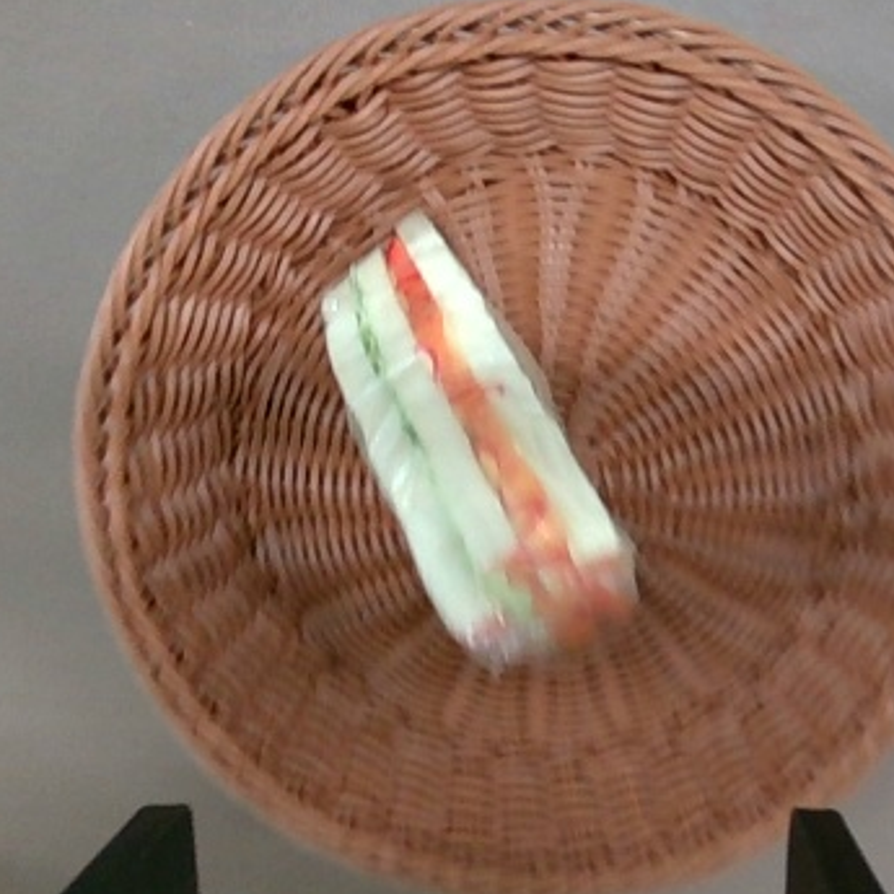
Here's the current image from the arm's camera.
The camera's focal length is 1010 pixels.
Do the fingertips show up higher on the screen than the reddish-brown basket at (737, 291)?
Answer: no
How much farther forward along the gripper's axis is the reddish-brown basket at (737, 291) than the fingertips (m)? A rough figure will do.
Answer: 0.20
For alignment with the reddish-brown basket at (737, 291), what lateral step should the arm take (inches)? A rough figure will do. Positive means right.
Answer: +3
